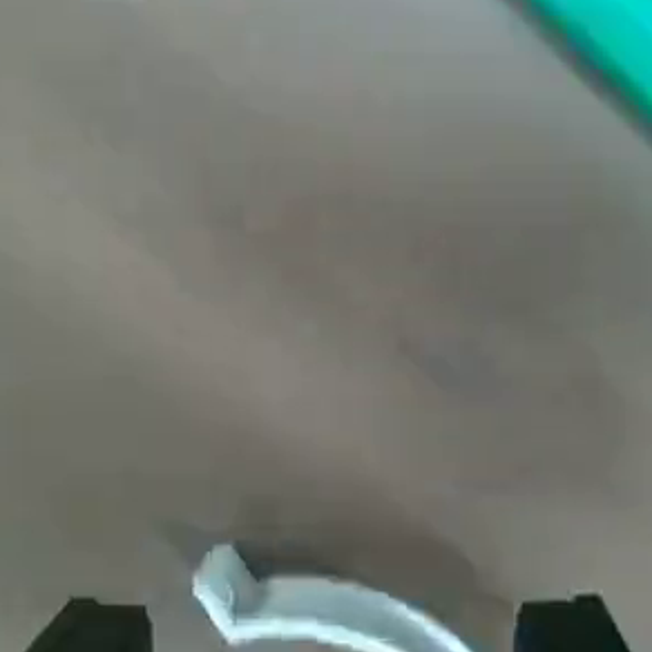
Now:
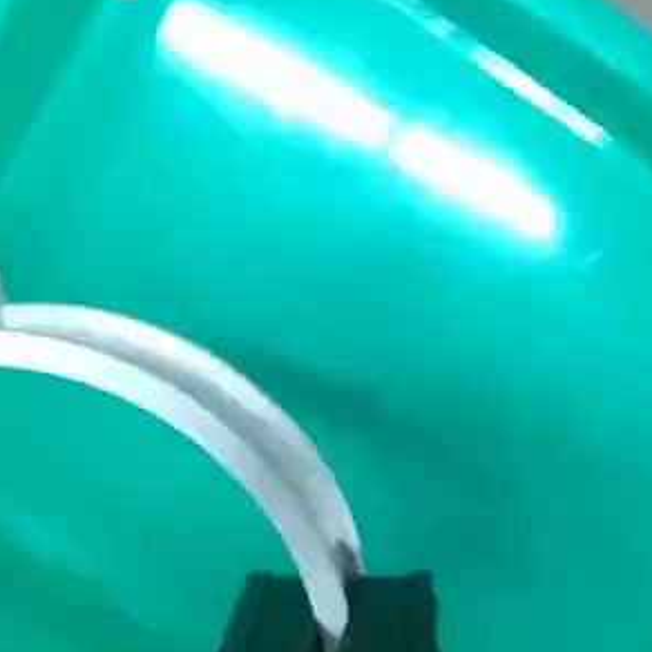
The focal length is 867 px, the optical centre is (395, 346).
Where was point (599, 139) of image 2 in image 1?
out of view
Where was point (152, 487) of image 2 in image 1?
out of view
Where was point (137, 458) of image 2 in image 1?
out of view
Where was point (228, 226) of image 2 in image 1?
out of view
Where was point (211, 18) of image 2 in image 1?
out of view
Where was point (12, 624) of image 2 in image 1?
out of view
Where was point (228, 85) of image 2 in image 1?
out of view
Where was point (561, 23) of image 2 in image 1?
out of view
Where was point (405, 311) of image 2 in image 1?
out of view
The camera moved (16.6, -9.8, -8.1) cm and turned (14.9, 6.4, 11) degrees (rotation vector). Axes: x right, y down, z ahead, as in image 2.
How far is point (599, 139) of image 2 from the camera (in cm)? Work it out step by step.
Match in image 1: out of view, so can't triangulate
Estimated depth ~ 26.5 cm
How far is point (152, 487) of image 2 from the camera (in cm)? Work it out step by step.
Match in image 1: out of view, so can't triangulate
Estimated depth ~ 28.2 cm
